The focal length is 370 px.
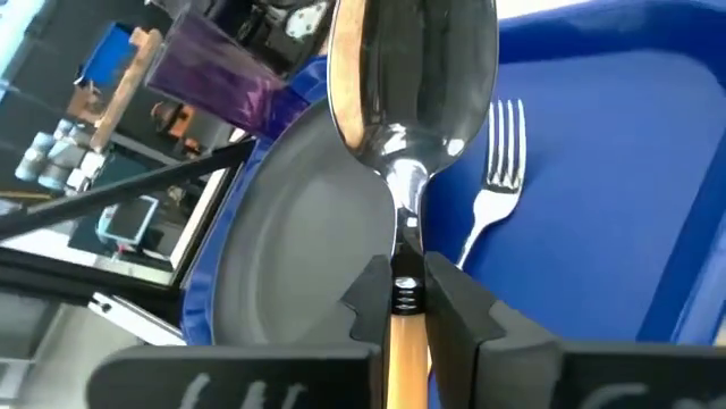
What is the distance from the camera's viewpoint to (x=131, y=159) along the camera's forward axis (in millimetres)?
2039

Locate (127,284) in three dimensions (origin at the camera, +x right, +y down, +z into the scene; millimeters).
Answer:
(-276, 91, 422)

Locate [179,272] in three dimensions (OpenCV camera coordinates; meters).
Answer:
(-0.250, 0.089, 0.492)

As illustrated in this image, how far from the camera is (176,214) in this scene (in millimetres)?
2324

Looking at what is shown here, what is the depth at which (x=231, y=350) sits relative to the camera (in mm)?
34

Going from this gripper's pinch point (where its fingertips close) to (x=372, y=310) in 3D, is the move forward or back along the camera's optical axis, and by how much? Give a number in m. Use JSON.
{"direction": "back", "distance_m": 0.040}

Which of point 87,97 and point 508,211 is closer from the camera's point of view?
point 508,211

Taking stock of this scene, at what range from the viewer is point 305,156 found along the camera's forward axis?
1.145ft

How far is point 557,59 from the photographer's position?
0.212 metres

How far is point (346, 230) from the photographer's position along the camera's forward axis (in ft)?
0.939

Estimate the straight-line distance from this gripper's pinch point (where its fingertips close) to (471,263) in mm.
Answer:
105

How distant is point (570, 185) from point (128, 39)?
3.004 meters

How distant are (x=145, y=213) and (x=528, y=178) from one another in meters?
2.334

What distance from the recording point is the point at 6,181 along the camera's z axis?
286.6 centimetres

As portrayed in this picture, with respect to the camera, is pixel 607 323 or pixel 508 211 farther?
pixel 508 211

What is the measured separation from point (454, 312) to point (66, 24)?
408.2 centimetres

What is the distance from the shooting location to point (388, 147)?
116 millimetres

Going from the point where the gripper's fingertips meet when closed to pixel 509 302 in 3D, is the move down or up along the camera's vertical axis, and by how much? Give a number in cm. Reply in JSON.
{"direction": "down", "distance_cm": 2.9}

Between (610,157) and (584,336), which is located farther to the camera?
(610,157)

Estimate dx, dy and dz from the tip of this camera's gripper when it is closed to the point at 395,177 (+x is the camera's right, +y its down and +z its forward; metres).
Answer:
(-0.001, -0.027, 0.003)

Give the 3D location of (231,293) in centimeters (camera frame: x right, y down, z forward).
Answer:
(-12.2, 8.0, 33.4)

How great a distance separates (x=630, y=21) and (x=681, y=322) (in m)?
0.142

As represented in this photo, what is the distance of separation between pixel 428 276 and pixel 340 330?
3.4 centimetres

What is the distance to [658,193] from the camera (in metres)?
0.152

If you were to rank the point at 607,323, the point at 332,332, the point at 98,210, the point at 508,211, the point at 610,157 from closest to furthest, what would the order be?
the point at 332,332 < the point at 607,323 < the point at 610,157 < the point at 508,211 < the point at 98,210

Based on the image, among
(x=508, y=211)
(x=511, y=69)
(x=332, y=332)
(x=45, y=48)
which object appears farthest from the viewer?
(x=45, y=48)
